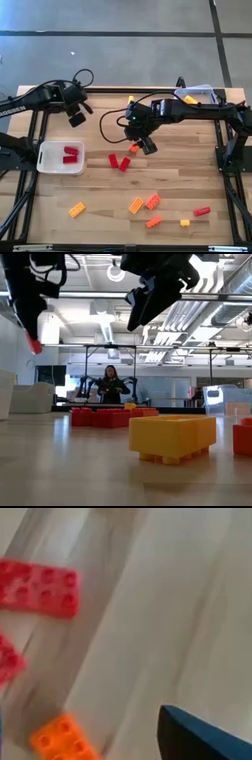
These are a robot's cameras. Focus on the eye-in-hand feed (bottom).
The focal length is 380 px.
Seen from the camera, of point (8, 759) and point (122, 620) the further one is point (122, 620).
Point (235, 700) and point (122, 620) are 0.106 m apart.
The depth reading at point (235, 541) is 0.337 m.
